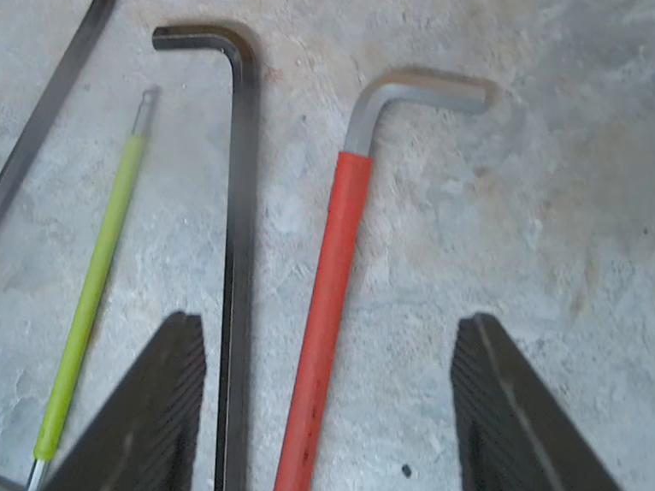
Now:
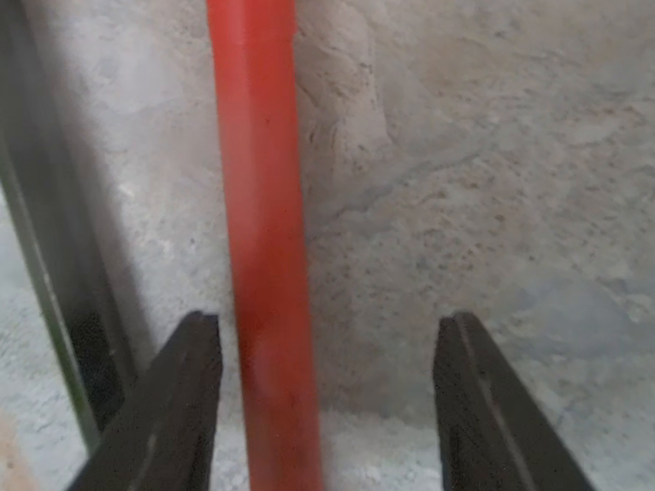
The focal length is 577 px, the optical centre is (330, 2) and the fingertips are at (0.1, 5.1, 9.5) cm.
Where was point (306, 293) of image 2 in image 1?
[336, 337]
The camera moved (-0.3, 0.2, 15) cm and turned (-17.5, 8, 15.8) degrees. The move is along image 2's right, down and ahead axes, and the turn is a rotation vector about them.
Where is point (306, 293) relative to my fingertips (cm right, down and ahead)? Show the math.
Same point in image 1: (336, 337)
Lens distortion: small, but non-square pixels can throw off triangulation
Depth by eye ≈ 9.7 cm
Right of the camera ≈ -0.4 cm
Down from the camera ≈ 4.6 cm
Offset = (right, down, depth) - fingertips = (-0.4, 4.6, 9.7) - (0.1, 5.1, 9.5) = (-0.5, -0.5, 0.2) cm
Between the fingers? yes
